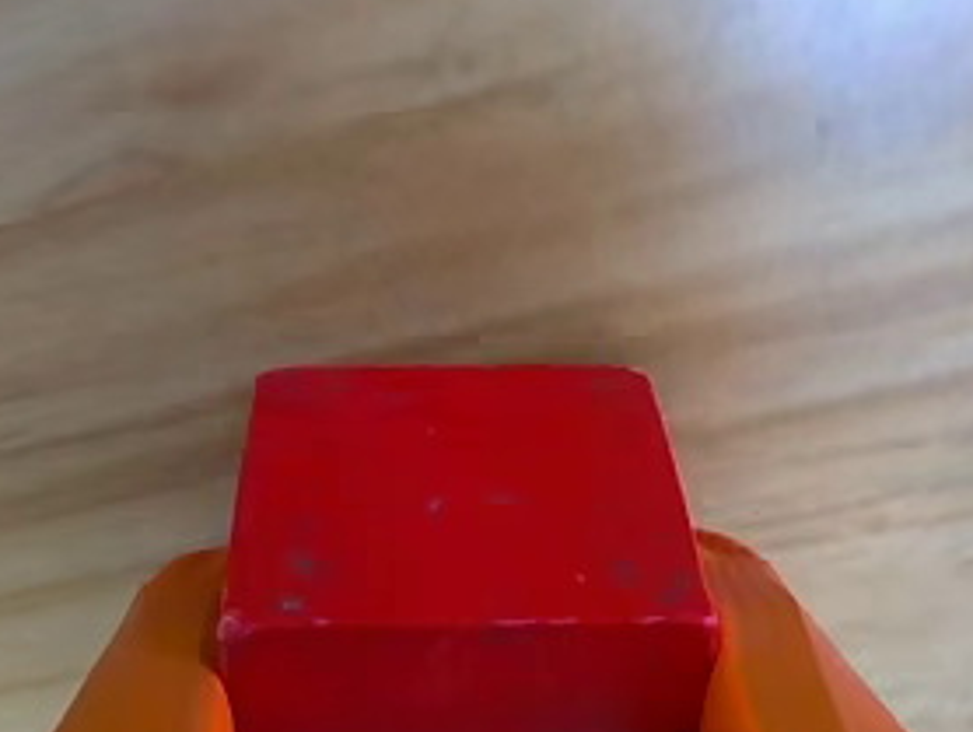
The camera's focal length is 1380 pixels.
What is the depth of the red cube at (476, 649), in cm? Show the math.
True span: about 4.0 cm
Edge pixels: (222, 649), (715, 649)
Span in pixels = 715 - 222 = 493 px
Depth = focal length * true span / span in pixels = 1380 * 4.0 / 493 = 11.2 cm
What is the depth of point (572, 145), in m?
0.134
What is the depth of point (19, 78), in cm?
13.4
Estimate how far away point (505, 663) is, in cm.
11.1
